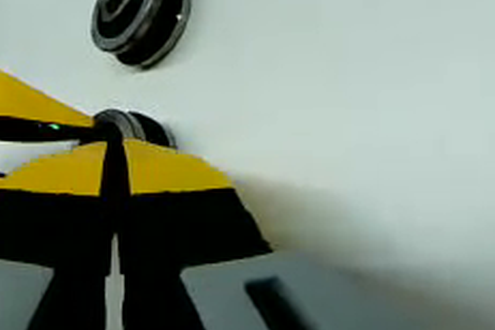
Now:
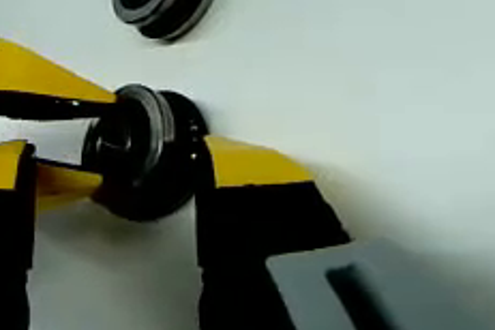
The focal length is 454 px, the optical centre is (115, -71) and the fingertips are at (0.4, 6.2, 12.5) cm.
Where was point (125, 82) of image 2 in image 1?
[103, 107]
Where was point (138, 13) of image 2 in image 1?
[114, 42]
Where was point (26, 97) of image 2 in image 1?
[9, 121]
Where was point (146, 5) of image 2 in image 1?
[122, 34]
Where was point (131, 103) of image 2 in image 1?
[108, 127]
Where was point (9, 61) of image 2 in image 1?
out of view
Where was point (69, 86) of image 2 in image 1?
[49, 111]
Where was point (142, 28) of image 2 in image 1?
[119, 56]
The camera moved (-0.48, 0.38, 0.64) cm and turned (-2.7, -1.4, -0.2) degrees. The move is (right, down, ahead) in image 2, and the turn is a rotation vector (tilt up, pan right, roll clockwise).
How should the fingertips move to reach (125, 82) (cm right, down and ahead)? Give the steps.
Same point in image 1: (103, 107)
Lens distortion: too large to triangulate
Depth ≈ 17.7 cm
Right of the camera ≈ 0.4 cm
Down from the camera ≈ 6.2 cm
Offset = (right, down, depth) - fingertips = (0.4, 6.2, 17.7) - (0.4, 6.2, 12.5) = (0.0, 0.0, 5.2) cm
If I closed now, would that point be between the fingertips? no
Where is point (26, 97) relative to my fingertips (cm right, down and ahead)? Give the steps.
Same point in image 1: (9, 121)
Lens distortion: too large to triangulate
Depth ≈ 13.7 cm
Right of the camera ≈ -2.8 cm
Down from the camera ≈ 5.4 cm
Offset = (right, down, depth) - fingertips = (-2.8, 5.4, 13.7) - (0.4, 6.2, 12.5) = (-3.2, -0.8, 1.2) cm
If I closed now, would that point be between the fingertips? maybe
